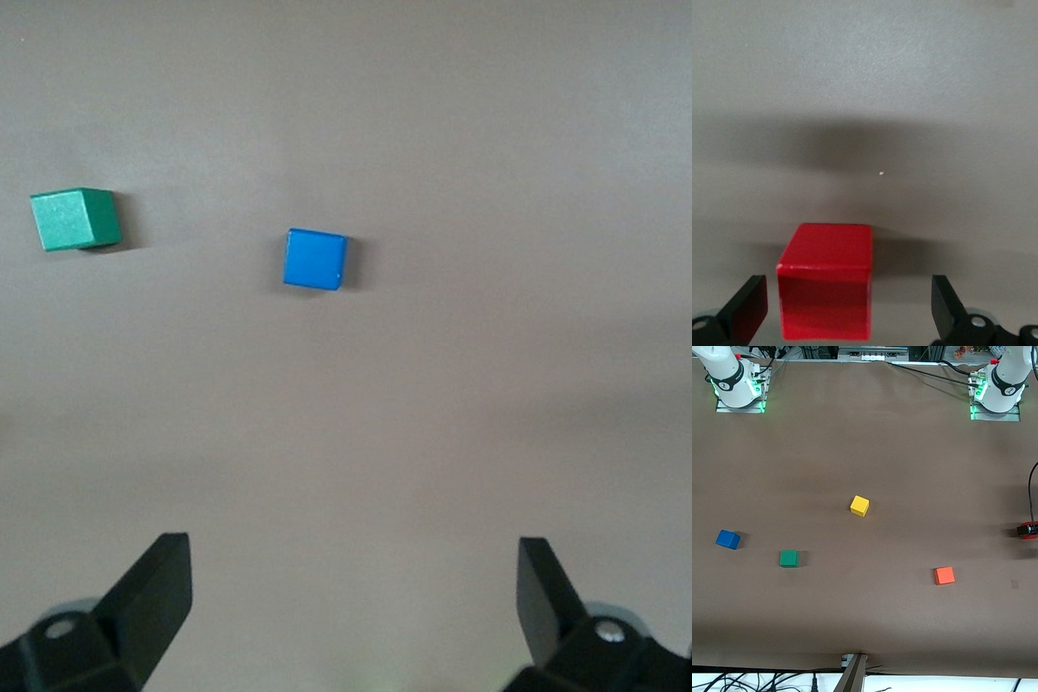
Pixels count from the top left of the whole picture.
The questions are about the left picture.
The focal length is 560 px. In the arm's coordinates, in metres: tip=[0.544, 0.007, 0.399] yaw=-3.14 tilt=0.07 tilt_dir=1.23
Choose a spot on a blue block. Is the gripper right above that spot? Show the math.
Blue block: pixel (314, 258)
Spot straight below the gripper: (392, 334)
Error right in the image: about -0.066 m
Error up in the image: about 0.078 m
Image right, in the arm's axes = (cos(yaw), sin(yaw)) = (cos(-3.14), sin(-3.14)) = (-1.000, -0.002)
Image up, in the arm's axes = (-sin(yaw), cos(yaw)) = (0.002, -1.000)
Move = error right * image right + error up * image up = -0.066 * (-1.000, -0.002) + 0.078 * (0.002, -1.000) = (0.066, -0.078) m
New position = tip + move = (0.544, 0.007) + (0.066, -0.078) = (0.610, -0.071) m
Distance to move = sqrt(0.066^2 + (-0.078)^2) = 0.102 m
Lined up (within 0.02 m)? 0.102 >= 0.02, so no
